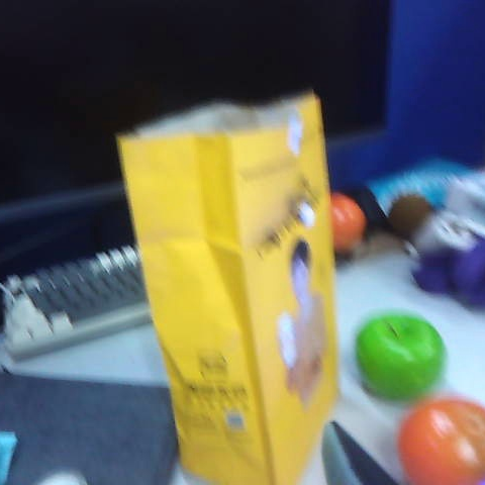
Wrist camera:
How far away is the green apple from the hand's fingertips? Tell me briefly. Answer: 37.3 centimetres, roughly.
